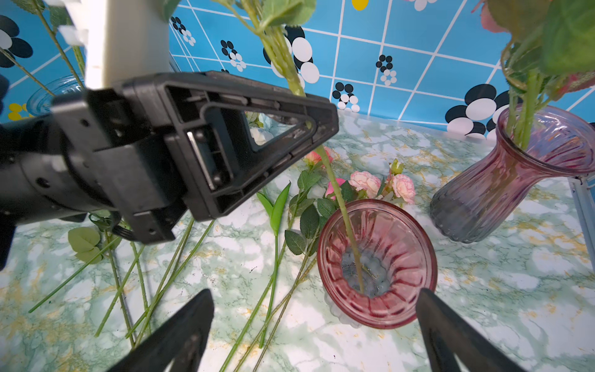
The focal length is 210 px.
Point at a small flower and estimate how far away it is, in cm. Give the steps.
Position in the image: (362, 181)
Edge pixels: (351, 175), (378, 190)
Apparent size = √((378 - 351)² + (190 - 175)²) = 31 px
Physical size ≈ 5.8 cm
Depth = focal length · physical size / apparent size = 210 · 5.8 / 31 = 39.3 cm
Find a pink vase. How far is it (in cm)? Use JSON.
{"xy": [478, 199], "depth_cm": 31.0}
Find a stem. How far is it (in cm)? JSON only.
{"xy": [108, 247], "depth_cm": 39.8}
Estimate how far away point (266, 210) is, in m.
0.44
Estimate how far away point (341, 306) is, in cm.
16.2
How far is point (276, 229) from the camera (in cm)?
41.1
